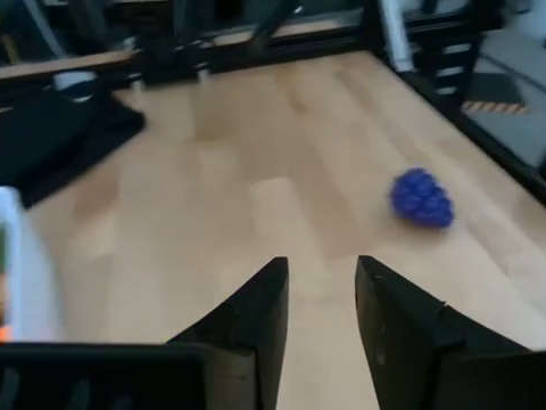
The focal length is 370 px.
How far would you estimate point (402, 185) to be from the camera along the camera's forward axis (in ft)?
1.11

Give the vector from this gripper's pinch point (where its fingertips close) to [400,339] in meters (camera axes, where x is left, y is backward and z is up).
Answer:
(-0.010, 0.038, -0.006)

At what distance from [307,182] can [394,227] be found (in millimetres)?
108

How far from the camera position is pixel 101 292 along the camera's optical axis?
1.059ft

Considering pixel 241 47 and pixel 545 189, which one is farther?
pixel 241 47

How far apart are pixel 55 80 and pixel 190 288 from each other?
18.55 inches

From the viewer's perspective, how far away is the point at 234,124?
51.2 centimetres

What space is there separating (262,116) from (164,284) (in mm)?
289

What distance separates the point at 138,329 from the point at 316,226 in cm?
18.1

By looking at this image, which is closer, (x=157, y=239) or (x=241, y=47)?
(x=157, y=239)

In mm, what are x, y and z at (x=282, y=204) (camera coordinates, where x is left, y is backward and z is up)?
(-11, -388, 1)

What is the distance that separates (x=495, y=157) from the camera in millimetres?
419

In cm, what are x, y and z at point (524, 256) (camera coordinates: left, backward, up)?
(-22.4, -31.4, -4.6)

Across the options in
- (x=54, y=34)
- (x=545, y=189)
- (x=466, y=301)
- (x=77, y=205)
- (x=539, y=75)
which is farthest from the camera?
(x=539, y=75)

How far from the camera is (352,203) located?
15.00 inches

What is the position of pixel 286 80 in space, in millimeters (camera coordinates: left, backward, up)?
(-22, -605, 204)

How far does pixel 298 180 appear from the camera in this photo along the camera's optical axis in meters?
0.41

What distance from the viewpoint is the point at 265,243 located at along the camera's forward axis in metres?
0.35

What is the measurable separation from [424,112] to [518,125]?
1.89 m

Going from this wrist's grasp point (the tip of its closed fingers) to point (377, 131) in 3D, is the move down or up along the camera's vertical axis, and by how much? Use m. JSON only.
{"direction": "up", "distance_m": 0.116}

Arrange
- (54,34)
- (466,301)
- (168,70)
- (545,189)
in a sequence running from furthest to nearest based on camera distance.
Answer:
(54,34) > (168,70) > (545,189) > (466,301)

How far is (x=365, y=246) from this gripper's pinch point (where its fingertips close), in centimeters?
23.9

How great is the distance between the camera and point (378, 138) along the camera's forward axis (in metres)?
0.47

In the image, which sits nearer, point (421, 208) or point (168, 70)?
point (421, 208)

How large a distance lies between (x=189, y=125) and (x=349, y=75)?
10.89 inches

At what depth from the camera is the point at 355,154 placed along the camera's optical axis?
1.455ft

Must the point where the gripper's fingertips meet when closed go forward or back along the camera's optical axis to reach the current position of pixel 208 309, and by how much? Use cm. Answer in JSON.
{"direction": "forward", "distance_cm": 19.4}
